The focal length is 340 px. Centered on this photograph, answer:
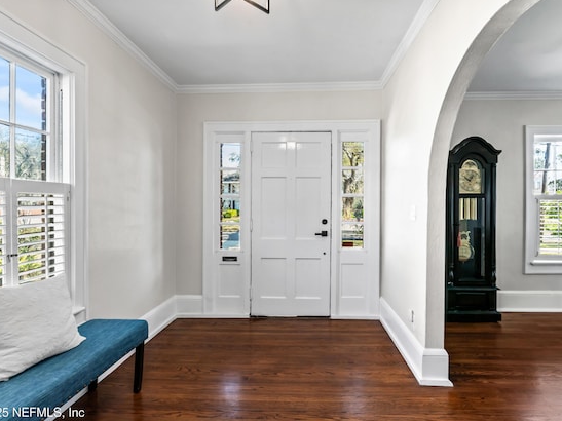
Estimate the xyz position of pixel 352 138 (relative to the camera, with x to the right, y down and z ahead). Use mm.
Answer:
(817, -818, 3786)

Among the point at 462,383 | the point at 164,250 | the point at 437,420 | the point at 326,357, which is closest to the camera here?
the point at 437,420

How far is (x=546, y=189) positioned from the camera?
13.1 feet

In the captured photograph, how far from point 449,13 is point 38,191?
270cm

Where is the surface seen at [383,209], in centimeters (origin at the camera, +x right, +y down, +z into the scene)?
(113, -1, 366)

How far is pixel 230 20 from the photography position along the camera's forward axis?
2.56 m

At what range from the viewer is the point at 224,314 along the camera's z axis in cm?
393

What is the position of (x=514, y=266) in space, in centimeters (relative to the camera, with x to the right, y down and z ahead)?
(283, 68, 394)

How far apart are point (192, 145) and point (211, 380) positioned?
2540mm

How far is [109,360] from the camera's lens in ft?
6.36

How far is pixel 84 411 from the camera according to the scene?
2153 millimetres

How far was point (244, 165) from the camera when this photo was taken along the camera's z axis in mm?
3894

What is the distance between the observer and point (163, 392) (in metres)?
2.32

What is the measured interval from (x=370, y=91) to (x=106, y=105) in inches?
103

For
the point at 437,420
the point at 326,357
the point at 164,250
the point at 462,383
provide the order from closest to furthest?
1. the point at 437,420
2. the point at 462,383
3. the point at 326,357
4. the point at 164,250

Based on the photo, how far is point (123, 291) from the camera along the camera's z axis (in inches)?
114

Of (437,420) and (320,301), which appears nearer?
(437,420)

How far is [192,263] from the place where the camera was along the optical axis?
3988mm

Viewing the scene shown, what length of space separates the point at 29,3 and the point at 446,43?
246cm

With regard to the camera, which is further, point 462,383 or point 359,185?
point 359,185

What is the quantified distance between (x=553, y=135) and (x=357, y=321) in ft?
10.6

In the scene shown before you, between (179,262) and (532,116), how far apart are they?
4.53 m

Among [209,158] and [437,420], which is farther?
[209,158]
